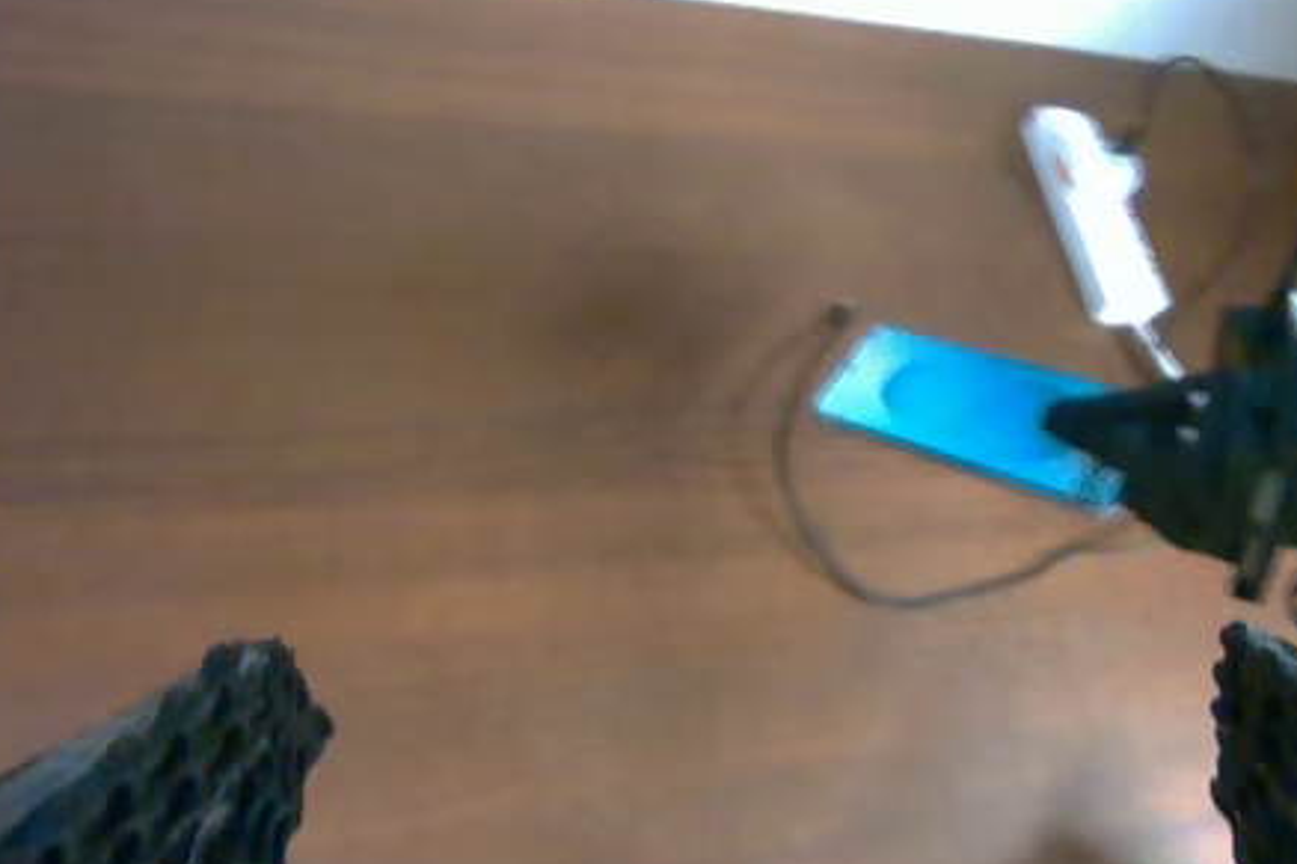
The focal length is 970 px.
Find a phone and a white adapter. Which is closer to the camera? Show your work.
Phone: at (927, 393), depth ≈ 45.9 cm
White adapter: at (1084, 170), depth ≈ 78.0 cm
Comparison: 45.9 < 78.0
Closer to the camera: phone
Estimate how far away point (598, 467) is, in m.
0.58
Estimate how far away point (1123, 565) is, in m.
0.67
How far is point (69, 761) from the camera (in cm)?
6.7
